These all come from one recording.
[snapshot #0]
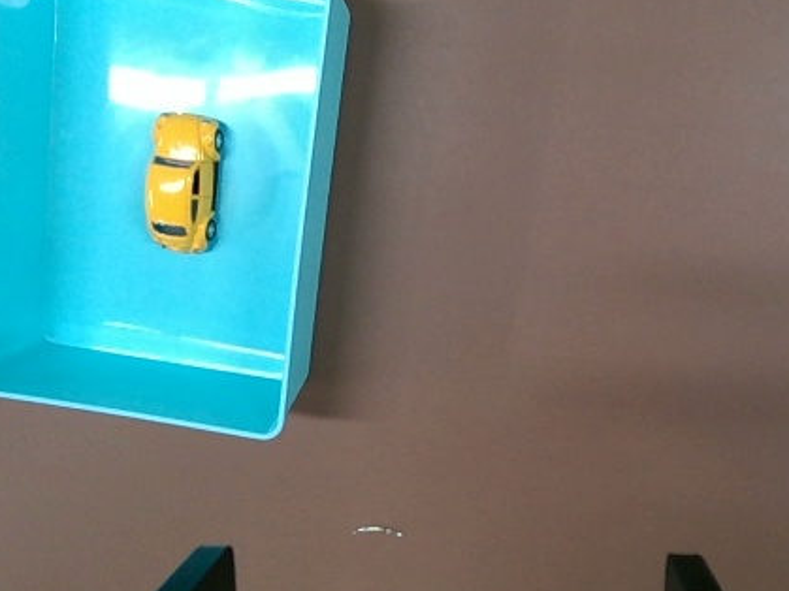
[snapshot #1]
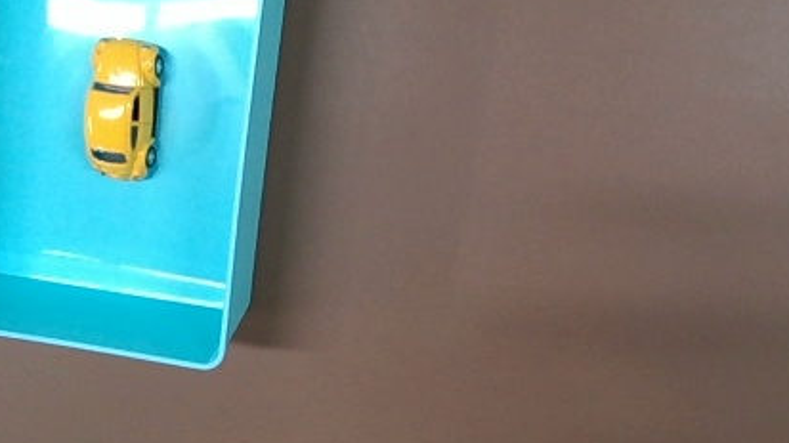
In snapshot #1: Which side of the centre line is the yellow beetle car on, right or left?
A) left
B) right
A)
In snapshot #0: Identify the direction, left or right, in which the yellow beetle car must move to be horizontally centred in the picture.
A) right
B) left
A)
